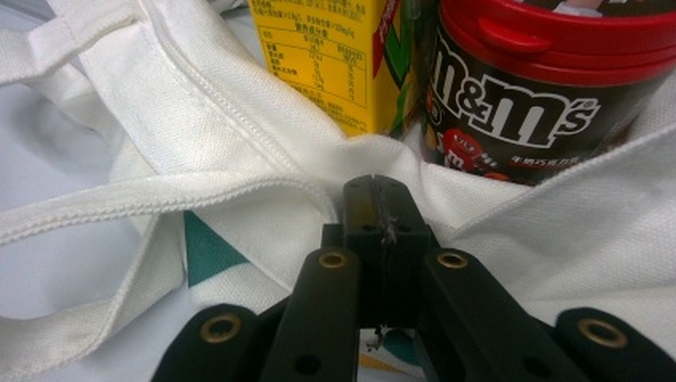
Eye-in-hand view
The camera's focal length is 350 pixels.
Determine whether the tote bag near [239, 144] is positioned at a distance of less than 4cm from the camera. No.
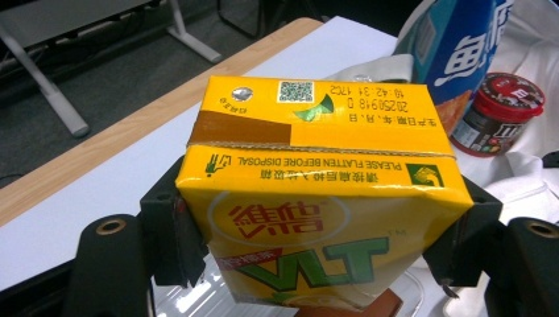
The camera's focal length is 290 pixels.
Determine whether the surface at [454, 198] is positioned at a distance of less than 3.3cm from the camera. No.
